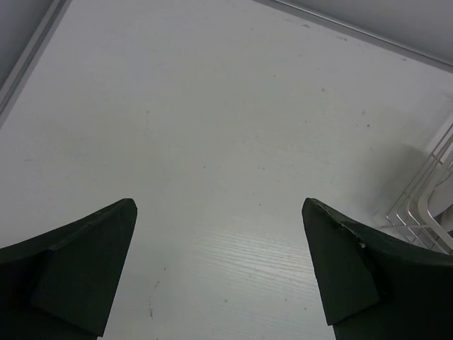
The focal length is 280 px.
The fingertips would draw level with the dish rack at pixel (419,226) after a forward move of 99mm.
To bring the tool in line with the dish rack at pixel (419,226), nudge it right.
